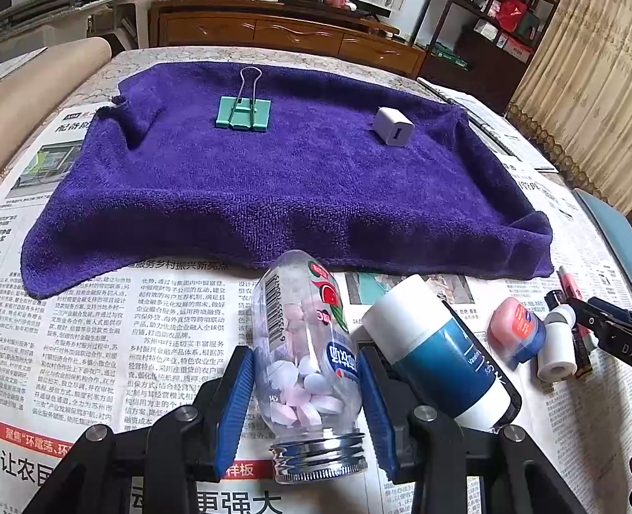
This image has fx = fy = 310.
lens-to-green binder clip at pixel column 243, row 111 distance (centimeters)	22.2
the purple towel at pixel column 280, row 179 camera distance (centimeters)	19.7
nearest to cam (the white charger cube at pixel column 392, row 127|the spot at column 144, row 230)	spot at column 144, row 230
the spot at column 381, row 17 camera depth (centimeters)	170.3
